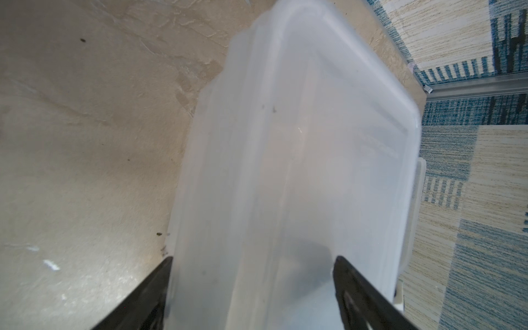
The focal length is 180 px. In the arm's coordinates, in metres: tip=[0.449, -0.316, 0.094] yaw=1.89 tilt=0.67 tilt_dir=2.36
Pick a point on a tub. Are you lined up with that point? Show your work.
Tub: at (300, 143)
Spot straight below the gripper: (205, 211)
Error right in the image ≈ 0.018 m
Error up in the image ≈ 0.058 m
Image right, in the arm's axes = (cos(yaw), sin(yaw)) = (cos(1.89), sin(1.89)) = (-0.314, 0.949)
Image up, in the arm's axes = (-sin(yaw), cos(yaw)) = (-0.949, -0.314)
Move = error right × image right + error up × image up = 0.018 × (-0.314, 0.949) + 0.058 × (-0.949, -0.314) = (-0.061, -0.001) m
New position = tip + move = (0.449, -0.316) + (-0.061, -0.001) = (0.388, -0.317) m
Length of the move = √((-0.061)² + (-0.001)²) = 0.061 m
Lined up (within 0.02 m)? 0.061 ≥ 0.02, so no
